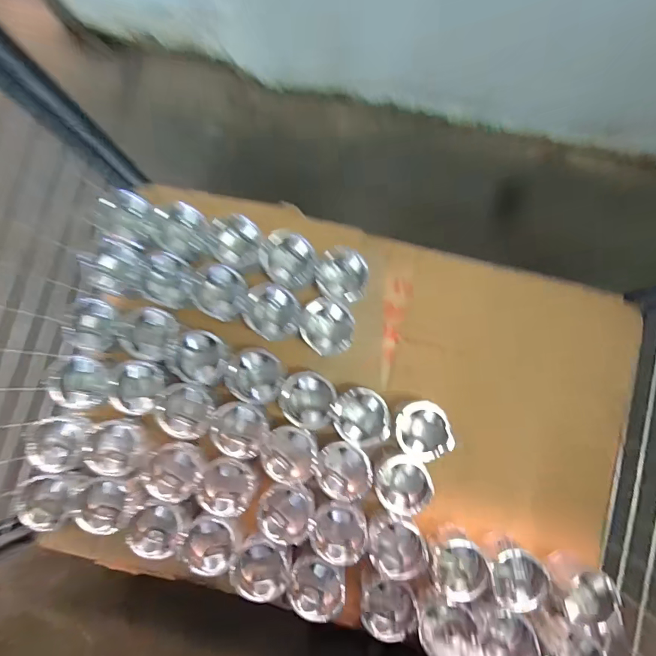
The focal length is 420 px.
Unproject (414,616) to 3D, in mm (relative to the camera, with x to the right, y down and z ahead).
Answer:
(138, 458, 672)

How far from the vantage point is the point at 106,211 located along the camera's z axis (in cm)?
76.5

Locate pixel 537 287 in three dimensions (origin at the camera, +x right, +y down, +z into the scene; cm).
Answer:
(42.2, -8.2, 85.1)

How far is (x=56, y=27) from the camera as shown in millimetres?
1011

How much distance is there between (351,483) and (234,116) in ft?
3.032

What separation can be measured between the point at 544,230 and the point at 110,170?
1084mm

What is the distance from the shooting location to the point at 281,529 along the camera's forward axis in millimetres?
703

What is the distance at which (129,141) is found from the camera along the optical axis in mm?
1206

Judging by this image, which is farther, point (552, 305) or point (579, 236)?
point (579, 236)

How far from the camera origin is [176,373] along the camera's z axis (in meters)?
0.734

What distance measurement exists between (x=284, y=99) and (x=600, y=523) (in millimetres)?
1130

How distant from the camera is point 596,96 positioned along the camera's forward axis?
1.011 meters

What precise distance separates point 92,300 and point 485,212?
0.975 m

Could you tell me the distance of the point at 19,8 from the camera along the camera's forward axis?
3.105 feet

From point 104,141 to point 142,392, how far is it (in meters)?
0.423

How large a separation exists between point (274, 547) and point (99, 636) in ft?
2.279

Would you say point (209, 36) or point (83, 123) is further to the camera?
point (209, 36)

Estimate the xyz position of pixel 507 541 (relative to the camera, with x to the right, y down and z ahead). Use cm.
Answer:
(30.6, 36.5, 72.3)

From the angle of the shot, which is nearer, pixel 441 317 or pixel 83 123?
pixel 83 123

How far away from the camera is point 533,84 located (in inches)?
40.10

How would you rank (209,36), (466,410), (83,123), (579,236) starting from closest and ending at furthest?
(83,123)
(466,410)
(209,36)
(579,236)

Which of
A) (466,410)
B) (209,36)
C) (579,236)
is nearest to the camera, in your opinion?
(466,410)

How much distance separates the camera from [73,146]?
0.660 m
